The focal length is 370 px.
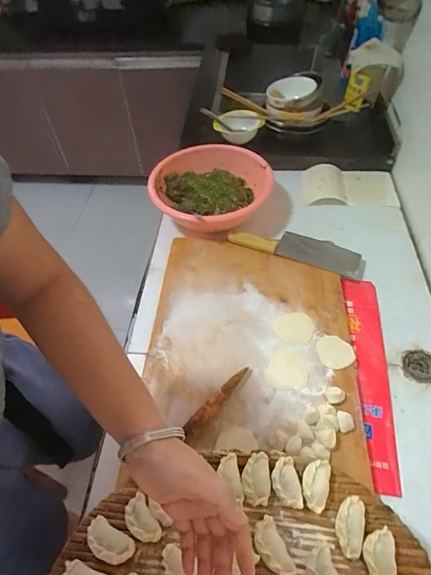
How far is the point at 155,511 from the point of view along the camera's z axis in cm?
42.3

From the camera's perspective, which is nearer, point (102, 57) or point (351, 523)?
point (351, 523)

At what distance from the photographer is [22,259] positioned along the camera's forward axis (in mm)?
373

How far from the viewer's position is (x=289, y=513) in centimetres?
42.8

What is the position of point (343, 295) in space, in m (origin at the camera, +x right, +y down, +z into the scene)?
(0.256, 0.016, 0.742)

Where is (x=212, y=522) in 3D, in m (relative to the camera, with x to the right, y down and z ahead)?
(-0.003, 0.215, 0.339)

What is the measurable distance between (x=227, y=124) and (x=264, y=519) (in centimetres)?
96.6

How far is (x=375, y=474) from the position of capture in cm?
55.8

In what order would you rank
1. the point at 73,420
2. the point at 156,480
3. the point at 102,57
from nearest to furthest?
the point at 156,480, the point at 73,420, the point at 102,57

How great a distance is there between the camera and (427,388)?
2.095 ft

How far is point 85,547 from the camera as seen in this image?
416 millimetres

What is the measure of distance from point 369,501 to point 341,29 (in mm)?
1388

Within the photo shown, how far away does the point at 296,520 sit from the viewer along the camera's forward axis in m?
0.425

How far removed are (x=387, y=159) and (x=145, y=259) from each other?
5.117 ft

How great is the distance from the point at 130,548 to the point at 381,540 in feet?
0.886

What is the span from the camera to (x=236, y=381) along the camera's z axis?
62.2 cm

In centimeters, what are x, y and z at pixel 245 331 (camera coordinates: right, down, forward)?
(5.8, 8.3, 70.1)

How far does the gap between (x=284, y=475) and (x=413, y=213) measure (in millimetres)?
842

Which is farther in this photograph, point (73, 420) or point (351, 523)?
point (73, 420)

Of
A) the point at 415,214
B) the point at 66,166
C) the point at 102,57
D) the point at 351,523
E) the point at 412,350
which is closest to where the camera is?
the point at 351,523

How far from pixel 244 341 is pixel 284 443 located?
0.193 meters

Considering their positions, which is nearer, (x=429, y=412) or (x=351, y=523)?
(x=351, y=523)

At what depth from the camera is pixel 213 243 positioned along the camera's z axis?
2.816 feet
